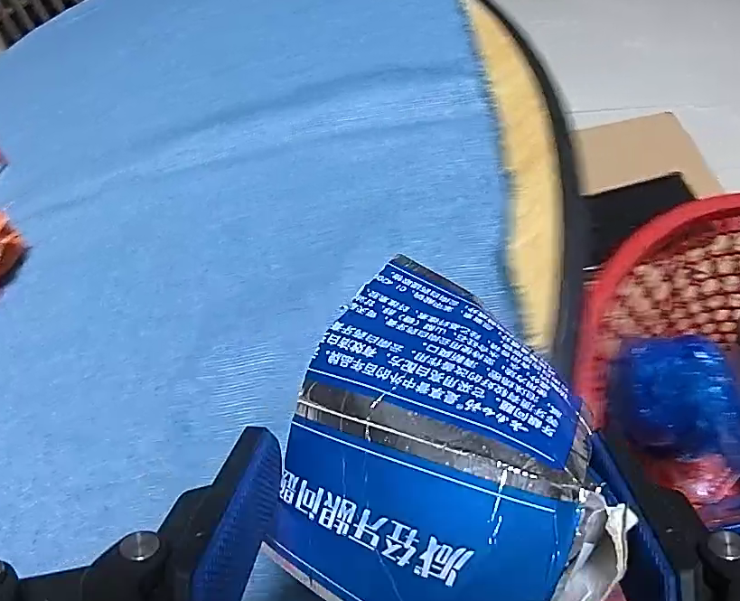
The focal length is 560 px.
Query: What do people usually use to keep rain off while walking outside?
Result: An umbrella
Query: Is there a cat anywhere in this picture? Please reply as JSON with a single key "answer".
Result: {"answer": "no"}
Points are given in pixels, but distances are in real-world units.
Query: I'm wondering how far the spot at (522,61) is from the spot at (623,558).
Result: 10.6 in
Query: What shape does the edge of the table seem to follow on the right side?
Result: It follows a smooth, rounded curve.
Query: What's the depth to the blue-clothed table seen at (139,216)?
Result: 11.1 in
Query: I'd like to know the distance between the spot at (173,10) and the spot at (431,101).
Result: 13.1 in
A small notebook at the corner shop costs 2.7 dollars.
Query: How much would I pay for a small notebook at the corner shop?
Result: The small notebook costs 2.7 dollars.
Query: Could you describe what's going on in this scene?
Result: A gripper with two dark jaws is holding a crumpled blue package with white Chinese writing above a surface covered in blue cloth. To the right, a red lattice basket on the floor holds some shiny blue and red items. A piece of something orange peeks in at the left edge.
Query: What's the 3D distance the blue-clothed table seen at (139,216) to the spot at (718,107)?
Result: 49.3 in
